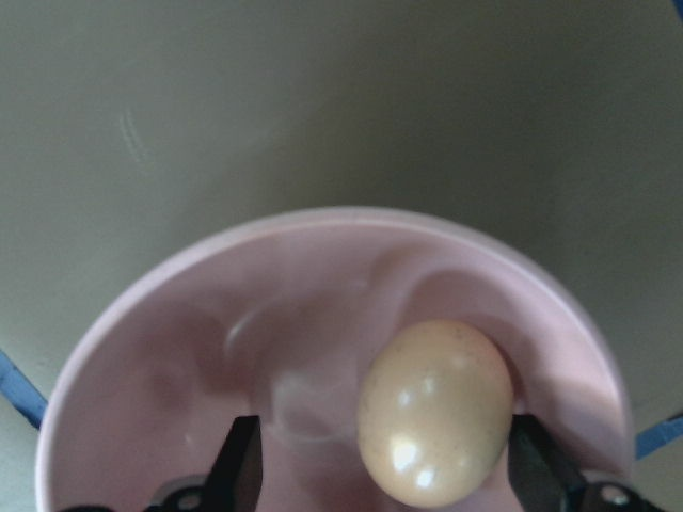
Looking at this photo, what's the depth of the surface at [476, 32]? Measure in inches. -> 5.6 inches
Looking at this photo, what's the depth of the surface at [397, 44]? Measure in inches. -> 5.6 inches
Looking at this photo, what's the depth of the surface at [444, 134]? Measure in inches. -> 5.8 inches
